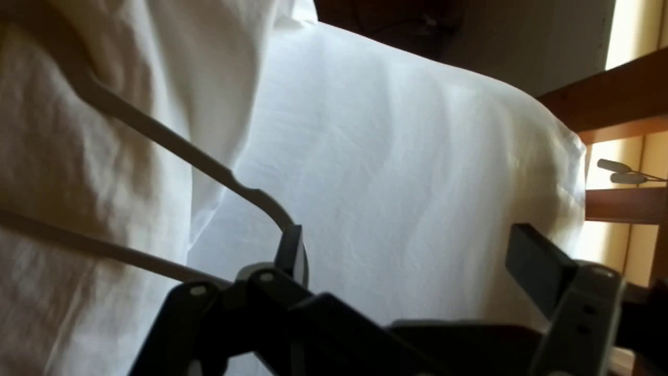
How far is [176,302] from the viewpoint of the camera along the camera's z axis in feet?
0.338

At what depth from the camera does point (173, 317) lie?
3.81 inches

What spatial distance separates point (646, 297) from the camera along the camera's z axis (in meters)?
0.112

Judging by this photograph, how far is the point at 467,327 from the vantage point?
0.096 m

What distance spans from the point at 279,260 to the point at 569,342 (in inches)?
3.27

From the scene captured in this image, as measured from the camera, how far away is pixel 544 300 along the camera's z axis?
133 mm

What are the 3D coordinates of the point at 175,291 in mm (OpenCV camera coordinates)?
(-45, 29, 108)

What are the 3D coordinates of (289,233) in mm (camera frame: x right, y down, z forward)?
(-18, 17, 148)

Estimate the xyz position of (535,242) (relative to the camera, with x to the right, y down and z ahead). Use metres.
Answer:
(0.072, 0.019, 0.139)

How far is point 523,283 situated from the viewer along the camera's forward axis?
0.148 metres

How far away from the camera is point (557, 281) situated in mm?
127

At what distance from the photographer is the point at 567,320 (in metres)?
0.088

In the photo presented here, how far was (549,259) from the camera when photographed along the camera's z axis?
0.427ft
